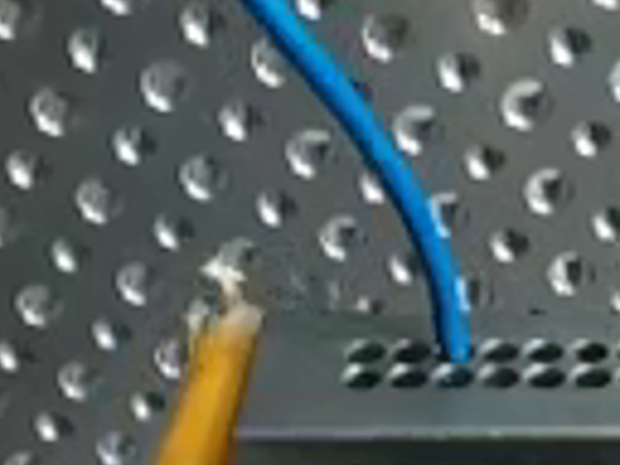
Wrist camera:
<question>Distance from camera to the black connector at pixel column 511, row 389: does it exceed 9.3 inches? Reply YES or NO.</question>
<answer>NO</answer>
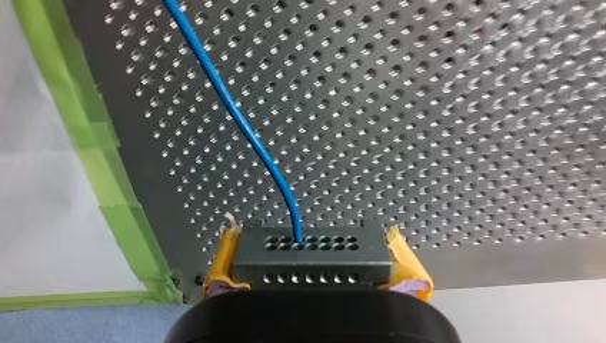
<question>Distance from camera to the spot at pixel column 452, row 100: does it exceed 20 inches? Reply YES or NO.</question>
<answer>NO</answer>
